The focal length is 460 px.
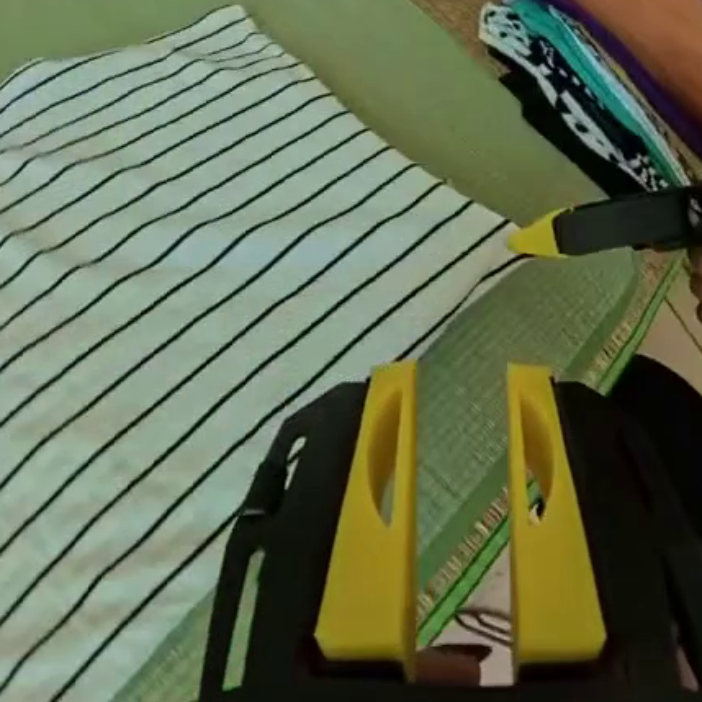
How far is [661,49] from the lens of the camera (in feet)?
1.410

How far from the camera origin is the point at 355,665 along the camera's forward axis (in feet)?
0.200

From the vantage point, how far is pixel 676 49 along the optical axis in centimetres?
41.8

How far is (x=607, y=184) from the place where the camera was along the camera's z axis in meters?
0.586
